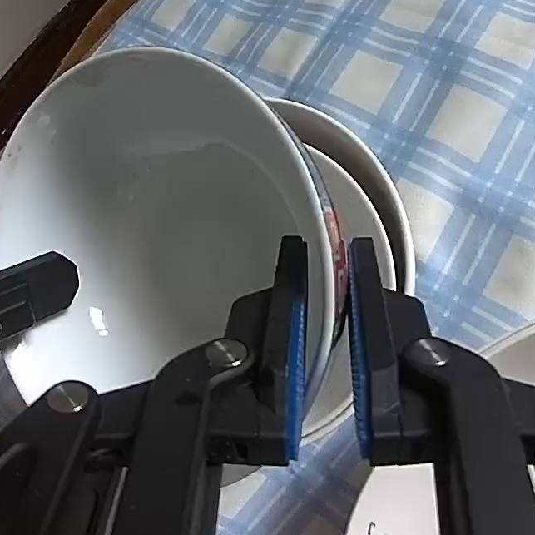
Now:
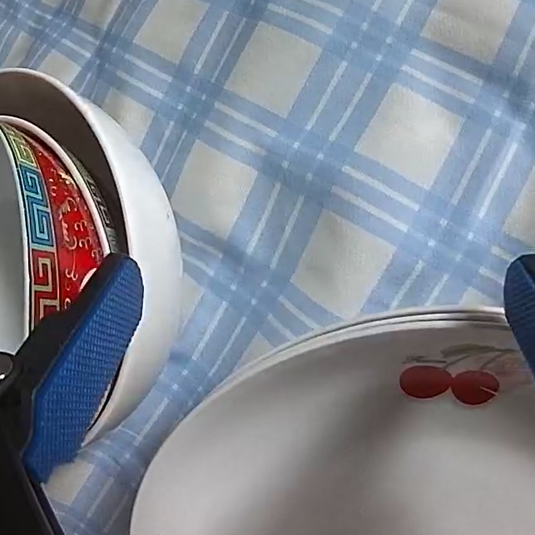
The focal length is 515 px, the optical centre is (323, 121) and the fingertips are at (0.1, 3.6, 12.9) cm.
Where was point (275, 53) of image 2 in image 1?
[469, 110]
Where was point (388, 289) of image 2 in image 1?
out of view
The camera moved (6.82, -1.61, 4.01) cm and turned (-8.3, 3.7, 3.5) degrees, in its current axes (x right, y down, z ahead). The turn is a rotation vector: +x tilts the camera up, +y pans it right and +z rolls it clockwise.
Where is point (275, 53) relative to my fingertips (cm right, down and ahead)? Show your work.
In image 1: (469, 110)
Lens distortion: small
Without the rotation = (469, 110) rotated by (8.3, -3.7, -3.5) degrees = (432, 27)
Parallax in x = 432 − 275 = 157 px
Pixels from centre = 432 − 323 = 109 px
Depth = (focal length × move right − pixels from centre × move ahead) / parallax = (515 × 6.82 − 109 × 4.01) / 157 = (3512.3 − 437.09) / 157 = 3075.21 / 157 = 19.6 cm
Right of the camera = (x − centre x) × depth / focal length = (275 − 323) × 19.6 / 515 = -1.8 cm
Down from the camera = (y − centre y) × depth / focal length = (53 − 121) × 19.6 / 515 = -2.6 cm
From the fingertips = (right, down, depth) − fingertips = (-1.8, -2.6, 19.6) − (0.1, 3.6, 12.9) = (-1.9, -6.2, 6.7) cm
Would the fingertips close on that exact spot? no
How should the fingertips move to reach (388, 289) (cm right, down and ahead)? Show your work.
In image 1: out of view, so can't triangulate
Depth by eye ≈ 16.0 cm
Right of the camera ≈ 2.1 cm
Down from the camera ≈ 5.5 cm
From the fingertips = (right, down, depth) − fingertips = (2.1, 5.5, 16.0) − (0.1, 3.6, 12.9) = (2.0, 1.9, 3.1) cm
Would the fingertips close on that exact spot? no
